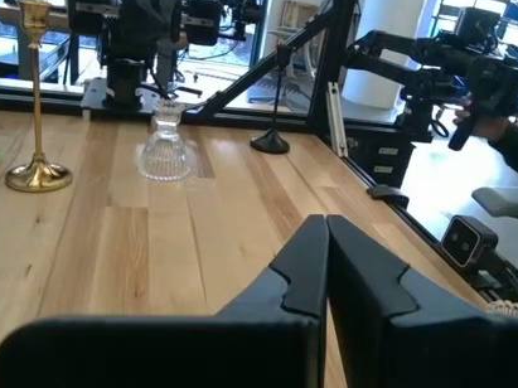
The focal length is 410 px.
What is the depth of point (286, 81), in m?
0.813
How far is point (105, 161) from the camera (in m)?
0.544
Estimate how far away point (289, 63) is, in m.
0.790
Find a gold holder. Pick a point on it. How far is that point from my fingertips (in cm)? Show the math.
Where the fingertips would meet: pixel (328, 237), depth ≈ 11.0 cm
Gold holder: pixel (37, 178), depth ≈ 45.5 cm
Forward = object depth - fingertip depth = 45.5 - 11.0 = 34.5 cm
Right of the fingertips ≈ -29.4 cm
Down from the fingertips ≈ -0.5 cm
Straight-line distance = sqrt(forward^2 + right^2 + down^2) = sqrt(34.5^2 + (-29.4)^2 + (-0.5)^2) = 45.3 cm
